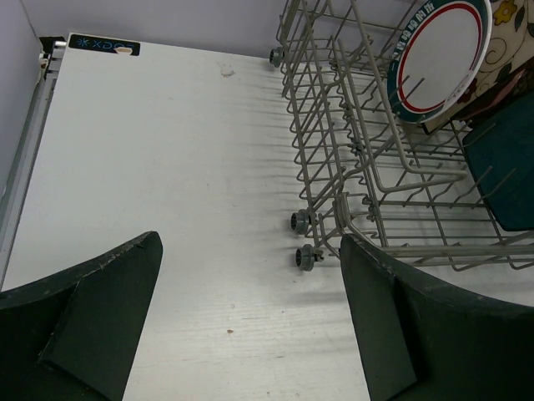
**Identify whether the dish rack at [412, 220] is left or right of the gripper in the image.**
right

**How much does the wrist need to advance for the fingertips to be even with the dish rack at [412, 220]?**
0.230 meters

